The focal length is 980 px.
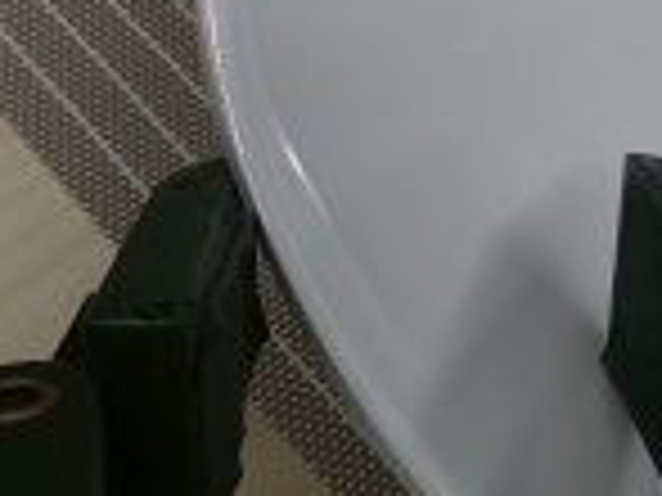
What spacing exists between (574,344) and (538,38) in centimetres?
4.0

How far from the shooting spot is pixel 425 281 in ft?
0.316

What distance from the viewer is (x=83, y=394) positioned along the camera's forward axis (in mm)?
70

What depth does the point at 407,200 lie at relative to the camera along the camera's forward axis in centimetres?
9.8

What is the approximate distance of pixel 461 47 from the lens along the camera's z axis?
109mm

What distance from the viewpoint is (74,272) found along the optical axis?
193 millimetres

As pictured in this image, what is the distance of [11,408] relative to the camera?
0.069 m

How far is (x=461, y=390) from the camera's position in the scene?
9.3cm

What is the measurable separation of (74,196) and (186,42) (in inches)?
1.90

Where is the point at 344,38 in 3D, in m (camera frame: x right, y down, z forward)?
(0.001, -0.022, 0.101)

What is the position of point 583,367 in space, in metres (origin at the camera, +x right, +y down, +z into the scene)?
(0.025, 0.012, 0.097)

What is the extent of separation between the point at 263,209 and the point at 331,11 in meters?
0.024

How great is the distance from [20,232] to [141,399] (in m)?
0.131

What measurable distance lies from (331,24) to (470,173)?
0.021 m

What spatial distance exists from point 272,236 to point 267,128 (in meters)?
0.011

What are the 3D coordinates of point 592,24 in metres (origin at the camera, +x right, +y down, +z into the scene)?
(0.034, -0.029, 0.123)

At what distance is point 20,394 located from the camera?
70mm

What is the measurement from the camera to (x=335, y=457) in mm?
188
